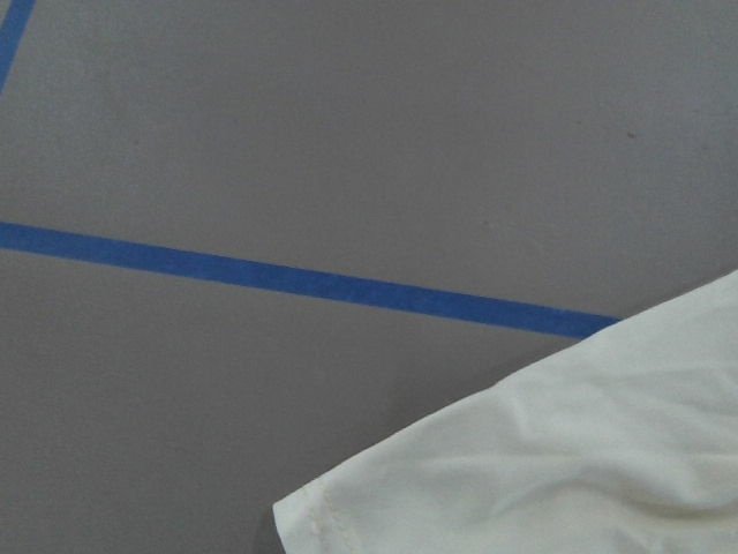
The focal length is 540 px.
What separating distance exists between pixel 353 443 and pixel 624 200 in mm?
136

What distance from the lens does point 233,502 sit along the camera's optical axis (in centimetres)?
17.7

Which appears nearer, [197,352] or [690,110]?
[197,352]

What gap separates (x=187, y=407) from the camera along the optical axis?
0.185 m

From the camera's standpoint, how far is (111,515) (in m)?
0.176

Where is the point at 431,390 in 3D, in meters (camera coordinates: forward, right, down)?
(0.187, 0.022, 0.038)

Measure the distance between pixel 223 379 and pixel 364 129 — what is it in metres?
0.108

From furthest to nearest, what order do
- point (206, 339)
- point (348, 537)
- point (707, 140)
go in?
point (707, 140) → point (206, 339) → point (348, 537)

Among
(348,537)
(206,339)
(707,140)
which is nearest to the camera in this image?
(348,537)

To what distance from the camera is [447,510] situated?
0.172 m

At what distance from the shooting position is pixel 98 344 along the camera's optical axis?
0.190m

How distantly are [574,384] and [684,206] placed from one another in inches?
3.32

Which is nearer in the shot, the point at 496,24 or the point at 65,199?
the point at 65,199

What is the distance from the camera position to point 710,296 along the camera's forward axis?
0.633 feet

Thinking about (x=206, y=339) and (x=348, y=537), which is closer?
(x=348, y=537)

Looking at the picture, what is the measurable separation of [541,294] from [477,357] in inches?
1.30

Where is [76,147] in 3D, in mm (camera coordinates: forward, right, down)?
(208, -114, -52)

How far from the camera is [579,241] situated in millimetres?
200

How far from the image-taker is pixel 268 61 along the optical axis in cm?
21.8

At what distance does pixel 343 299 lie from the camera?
0.194m

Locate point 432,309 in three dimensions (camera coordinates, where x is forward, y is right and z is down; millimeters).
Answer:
(194, 23, 11)

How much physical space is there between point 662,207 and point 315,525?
17.0 cm

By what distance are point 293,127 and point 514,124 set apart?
0.087 m
